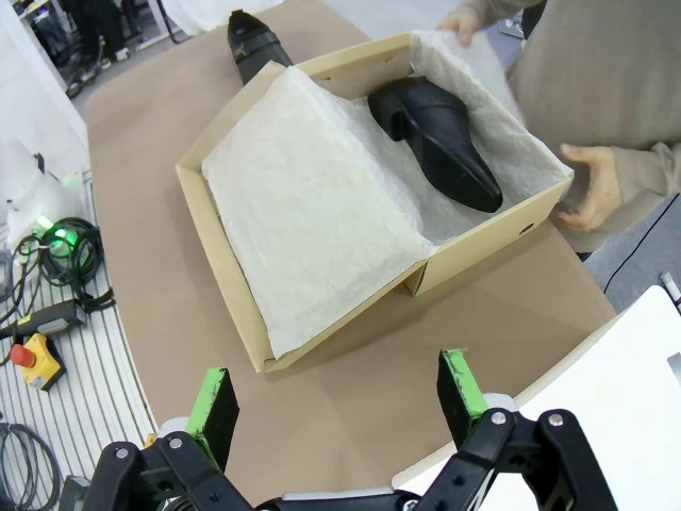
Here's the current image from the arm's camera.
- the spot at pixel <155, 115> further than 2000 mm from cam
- Nope.
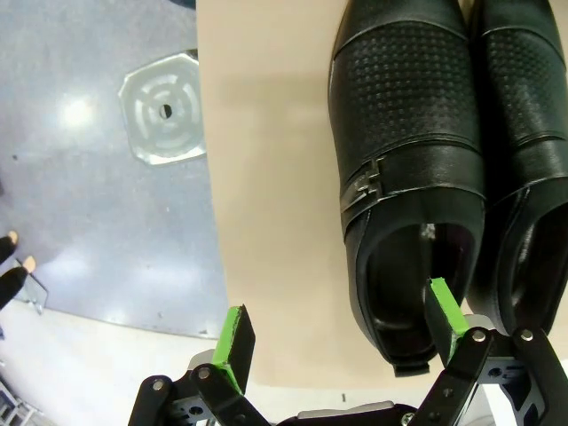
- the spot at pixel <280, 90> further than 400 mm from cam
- Nope.
